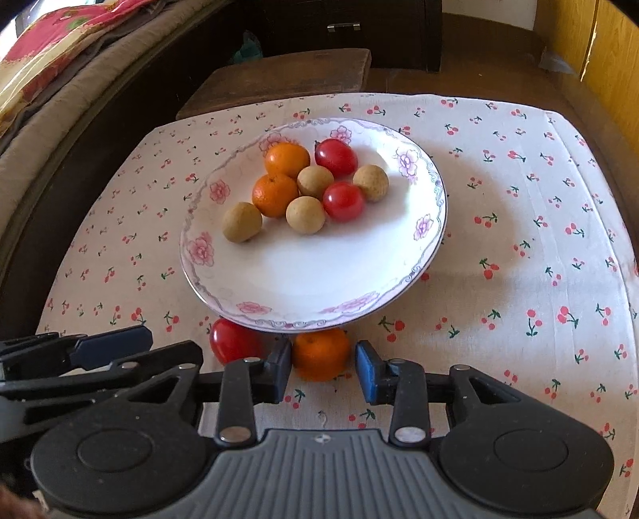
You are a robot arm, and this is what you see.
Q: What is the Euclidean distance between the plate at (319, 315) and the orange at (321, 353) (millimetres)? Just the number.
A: 26
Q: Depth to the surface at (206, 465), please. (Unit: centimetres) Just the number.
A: 4.6
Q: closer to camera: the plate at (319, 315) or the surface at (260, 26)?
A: plate at (319, 315)
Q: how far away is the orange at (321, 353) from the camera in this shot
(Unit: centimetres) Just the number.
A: 13.5
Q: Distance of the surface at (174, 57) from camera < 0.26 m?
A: No.
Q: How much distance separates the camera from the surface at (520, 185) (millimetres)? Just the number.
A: 196
